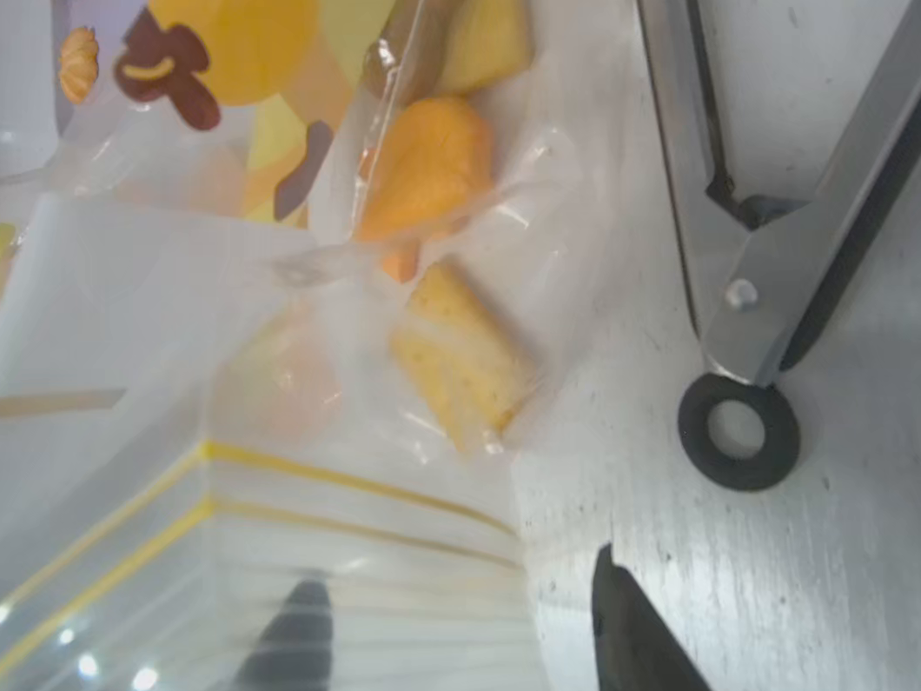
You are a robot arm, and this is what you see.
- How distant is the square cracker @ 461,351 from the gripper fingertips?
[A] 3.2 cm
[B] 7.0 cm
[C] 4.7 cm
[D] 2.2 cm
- B
